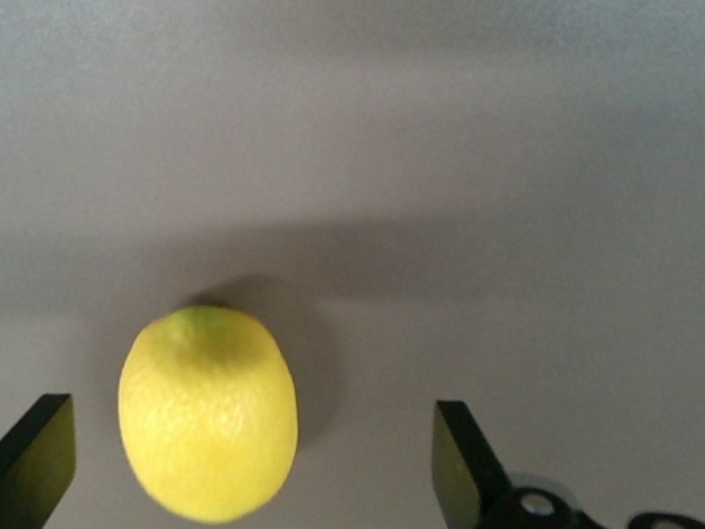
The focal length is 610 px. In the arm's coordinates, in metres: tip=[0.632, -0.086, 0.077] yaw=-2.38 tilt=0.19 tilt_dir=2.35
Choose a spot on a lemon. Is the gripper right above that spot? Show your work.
Lemon: at (205, 397)
Where the gripper would land: (261, 351)
Offset right in the picture ~ -0.018 m
Offset up in the picture ~ -0.007 m
Picture right, in the arm's axes = (cos(yaw), sin(yaw)) = (cos(-2.38), sin(-2.38)) = (-0.724, -0.690)
Picture up, in the arm's axes = (-sin(yaw), cos(yaw)) = (0.690, -0.724)
Move = offset right * picture right + offset up * picture up = -0.018 * (-0.724, -0.690) + (-0.007) * (0.690, -0.724) = (0.008, 0.017) m
New position = tip + move = (0.632, -0.086) + (0.008, 0.017) = (0.640, -0.069) m
Distance to move = sqrt(0.008**2 + 0.017**2) = 0.019 m
Lined up (within 0.02 m)? 0.019 < 0.02, so yes
